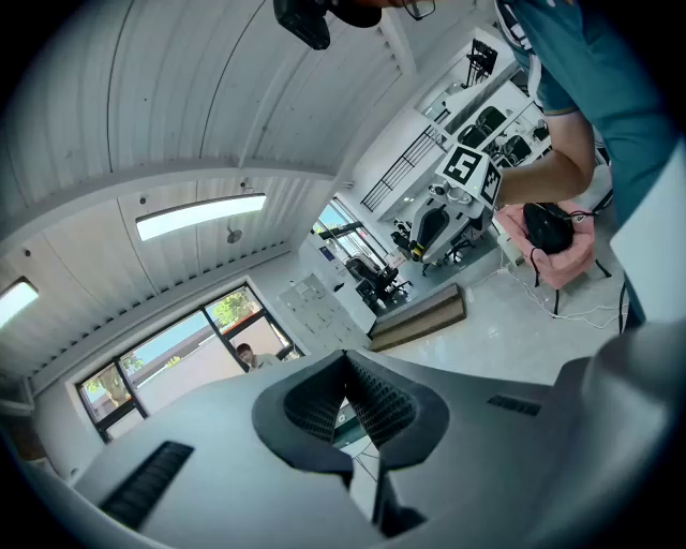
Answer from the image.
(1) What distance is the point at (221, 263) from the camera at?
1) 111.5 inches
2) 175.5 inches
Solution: 1
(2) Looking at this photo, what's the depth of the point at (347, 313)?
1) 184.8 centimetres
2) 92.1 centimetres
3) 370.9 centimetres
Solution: 3
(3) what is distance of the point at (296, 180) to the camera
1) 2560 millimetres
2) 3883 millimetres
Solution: 1
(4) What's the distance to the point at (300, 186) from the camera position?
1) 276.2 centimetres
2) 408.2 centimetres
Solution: 1
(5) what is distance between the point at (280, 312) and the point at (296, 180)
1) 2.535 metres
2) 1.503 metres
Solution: 1
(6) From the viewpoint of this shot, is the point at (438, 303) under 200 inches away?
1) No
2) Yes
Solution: 2
